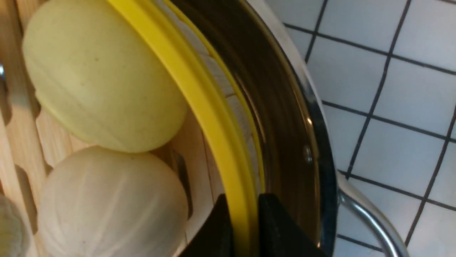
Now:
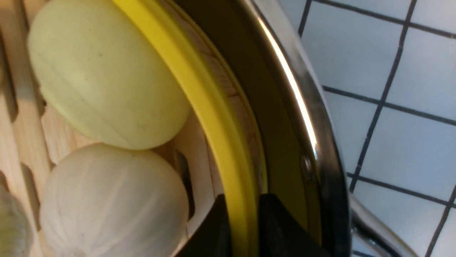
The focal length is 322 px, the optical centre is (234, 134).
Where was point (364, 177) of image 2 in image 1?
[355, 175]
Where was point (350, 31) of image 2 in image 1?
[345, 59]
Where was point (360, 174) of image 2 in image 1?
[352, 172]
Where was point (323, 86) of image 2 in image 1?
[322, 100]
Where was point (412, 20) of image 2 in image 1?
[393, 53]
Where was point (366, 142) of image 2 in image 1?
[357, 146]
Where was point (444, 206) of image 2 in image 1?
[420, 200]
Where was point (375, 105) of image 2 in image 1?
[365, 117]
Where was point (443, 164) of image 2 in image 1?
[419, 166]
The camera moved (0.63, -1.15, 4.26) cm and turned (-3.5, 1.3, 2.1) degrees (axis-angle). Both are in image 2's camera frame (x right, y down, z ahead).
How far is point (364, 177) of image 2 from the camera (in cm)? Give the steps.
Same point in image 1: (355, 175)
Lens distortion: small
Without the rotation = (355, 175) rotated by (3.5, -1.3, -2.1) degrees = (347, 151)
Shift in y = 151 - 177 = -26 px
Pixels from centre = 151 - 134 = 17 px
Depth = (focal length * move down - pixels from centre * move ahead) / shift = (322 * (-1.15) - 17 * 4.26) / (-26) = (-370.3 - 72.42) / (-26) = -442.72 / (-26) = 17.0 cm
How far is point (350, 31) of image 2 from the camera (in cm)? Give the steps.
Same point in image 1: (345, 59)
Lens distortion: small
Without the rotation = (345, 59) rotated by (3.5, -1.3, -2.1) degrees = (335, 35)
Shift in x = 335 - 350 = -15 px
Pixels from centre = 335 - 234 = 101 px
Depth = (focal length * move right - pixels from centre * move ahead) / shift = (322 * 0.63 - 101 * 4.26) / (-15) = (202.86 - 430.26) / (-15) = -227.4 / (-15) = 15.2 cm
